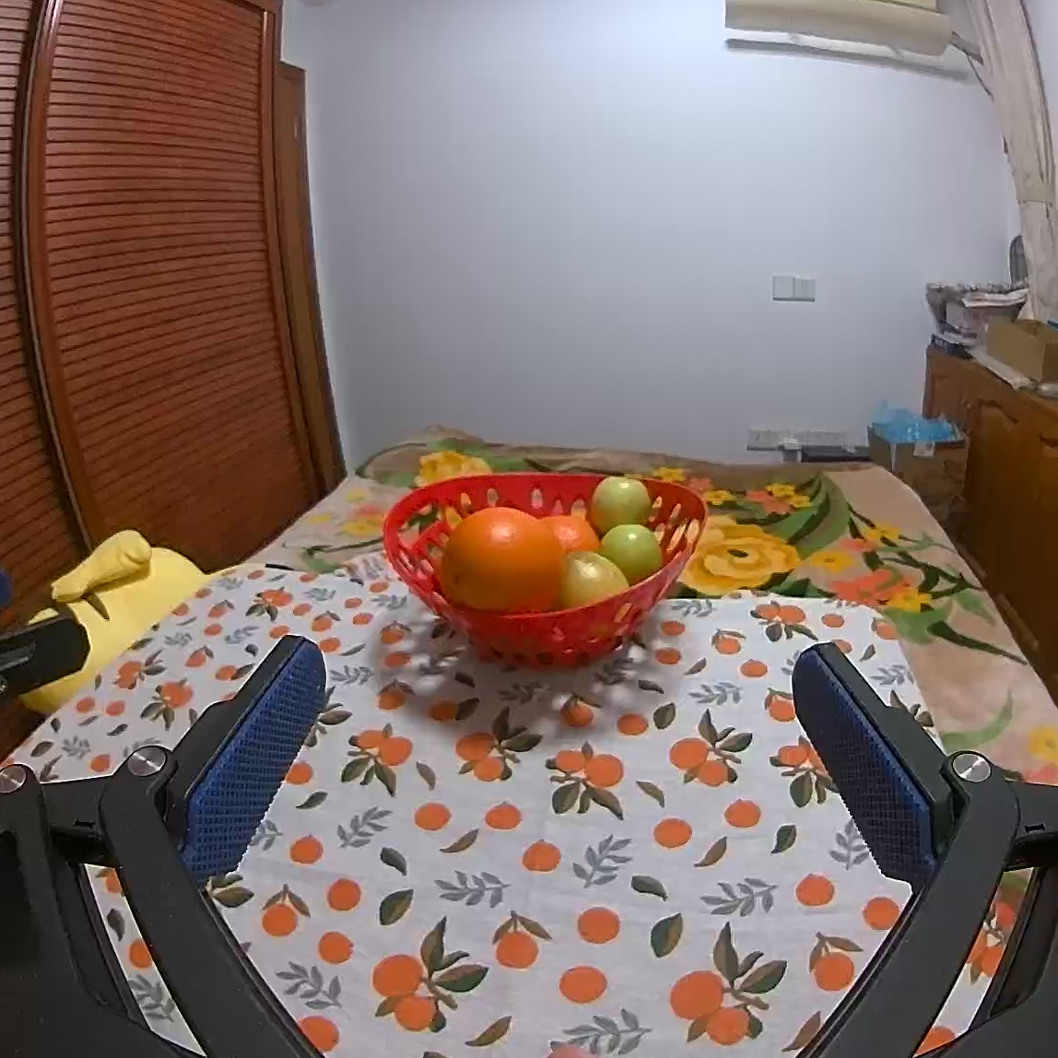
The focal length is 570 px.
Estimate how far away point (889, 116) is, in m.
1.597
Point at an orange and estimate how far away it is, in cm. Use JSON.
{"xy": [499, 560], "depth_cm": 33.1}
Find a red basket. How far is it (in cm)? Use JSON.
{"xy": [571, 635], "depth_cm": 35.2}
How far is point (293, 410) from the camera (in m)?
1.366
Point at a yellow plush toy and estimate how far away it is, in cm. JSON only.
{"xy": [125, 585], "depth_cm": 66.4}
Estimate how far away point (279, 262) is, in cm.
123.9
